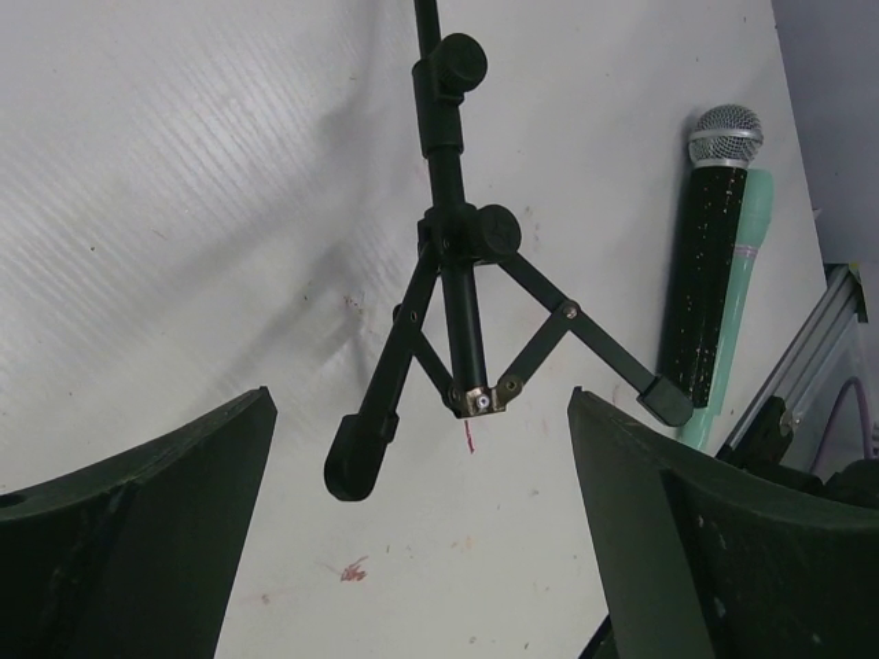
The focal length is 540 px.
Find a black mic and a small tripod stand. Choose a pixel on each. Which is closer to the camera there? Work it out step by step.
Black mic: at (728, 136), depth: about 38.8 cm
Small tripod stand: at (462, 236), depth: about 20.8 cm
Depths: 20.8 < 38.8
Closer to the camera: small tripod stand
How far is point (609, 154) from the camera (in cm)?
37.5
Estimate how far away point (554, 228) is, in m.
0.354
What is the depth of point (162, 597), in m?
0.091
